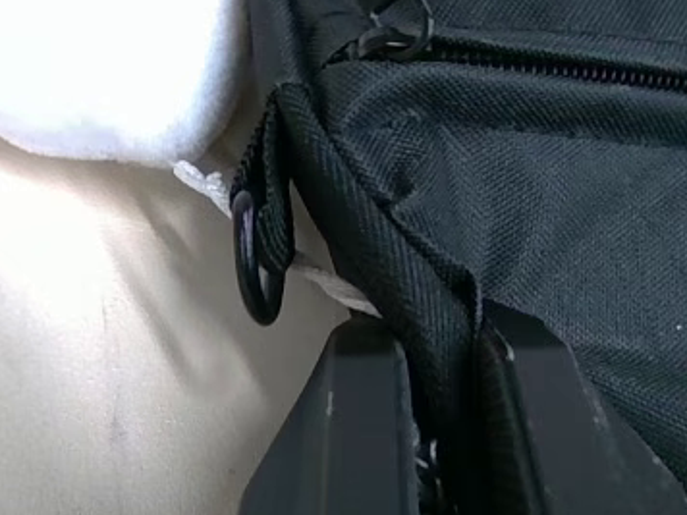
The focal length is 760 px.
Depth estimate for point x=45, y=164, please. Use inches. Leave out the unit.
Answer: 5
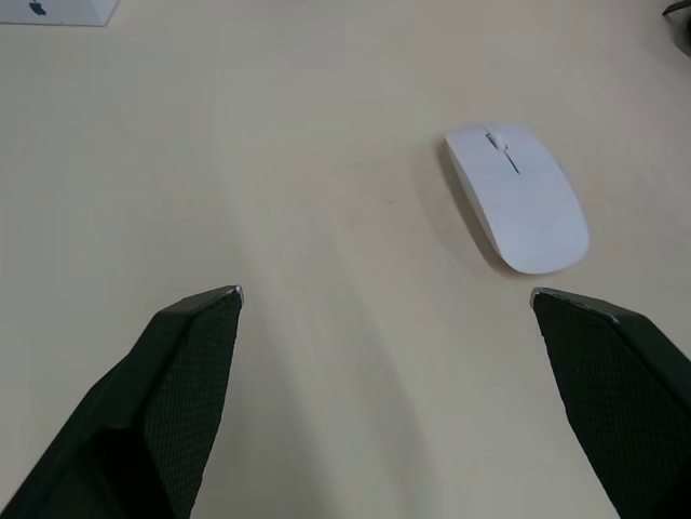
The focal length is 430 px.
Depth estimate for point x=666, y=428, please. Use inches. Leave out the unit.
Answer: 2
